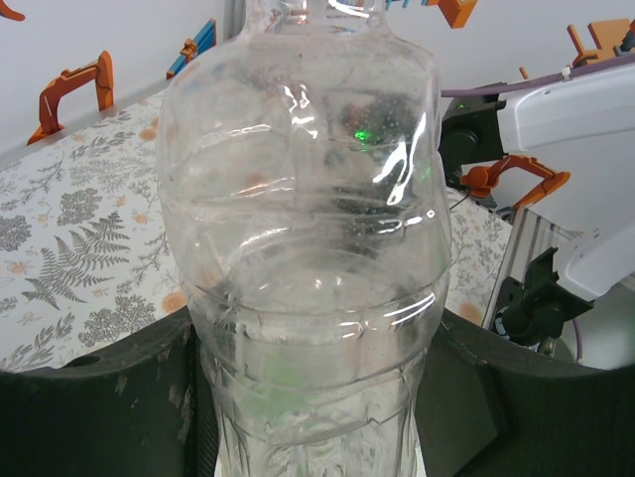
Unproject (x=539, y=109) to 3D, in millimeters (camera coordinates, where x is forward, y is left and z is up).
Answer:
(355, -208, 119)

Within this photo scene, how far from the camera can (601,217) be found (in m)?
0.731

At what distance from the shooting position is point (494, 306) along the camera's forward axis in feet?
2.003

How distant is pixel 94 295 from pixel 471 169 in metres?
0.716

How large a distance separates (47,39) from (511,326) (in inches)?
30.71

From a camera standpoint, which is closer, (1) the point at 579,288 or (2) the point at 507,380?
(2) the point at 507,380

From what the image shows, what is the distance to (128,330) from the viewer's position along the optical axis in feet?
1.504

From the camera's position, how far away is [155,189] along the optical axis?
0.594 meters

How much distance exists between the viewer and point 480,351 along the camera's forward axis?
7.9cm

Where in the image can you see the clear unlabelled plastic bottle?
(309,229)

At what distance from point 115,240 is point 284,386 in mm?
503

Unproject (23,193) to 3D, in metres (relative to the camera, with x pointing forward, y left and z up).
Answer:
(0.533, 0.403, 0.064)

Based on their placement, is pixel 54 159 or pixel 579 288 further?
pixel 54 159

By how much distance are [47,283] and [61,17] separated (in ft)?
1.258

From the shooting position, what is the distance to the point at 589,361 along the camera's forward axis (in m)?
0.607

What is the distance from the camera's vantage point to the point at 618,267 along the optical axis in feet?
1.400

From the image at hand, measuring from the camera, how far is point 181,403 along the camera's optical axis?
85mm

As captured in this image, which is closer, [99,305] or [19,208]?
[99,305]
